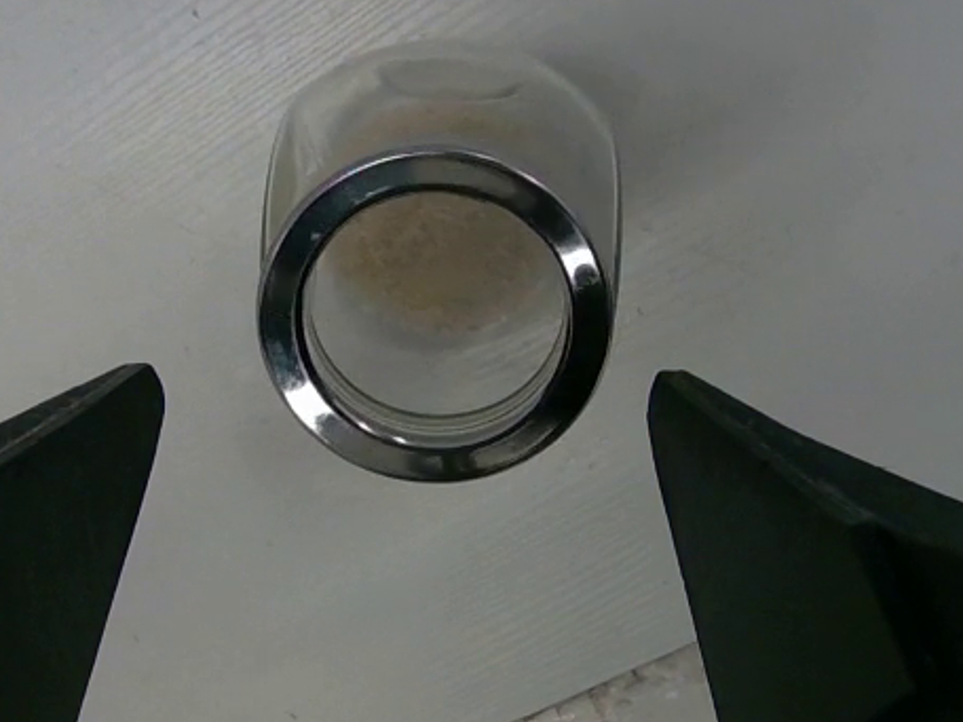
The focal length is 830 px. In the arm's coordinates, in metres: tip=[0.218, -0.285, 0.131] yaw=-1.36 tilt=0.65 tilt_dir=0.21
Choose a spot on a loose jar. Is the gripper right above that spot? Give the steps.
Loose jar: at (440, 309)
Going straight down, the gripper lands at: (416, 261)
Error right in the image ≈ 0.008 m
Error up in the image ≈ -0.016 m
Image right, in the arm's axes = (cos(yaw), sin(yaw)) = (cos(-1.36), sin(-1.36)) = (0.209, -0.978)
Image up, in the arm's axes = (-sin(yaw), cos(yaw)) = (0.978, 0.209)
Move = error right × image right + error up × image up = 0.008 × (0.209, -0.978) + (-0.016) × (0.978, 0.209) = (-0.014, -0.011) m
New position = tip + move = (0.218, -0.285) + (-0.014, -0.011) = (0.204, -0.296) m
Length of the move = √((-0.014)² + (-0.011)²) = 0.018 m
Lined up (within 0.02 m)? 0.018 < 0.02, so yes
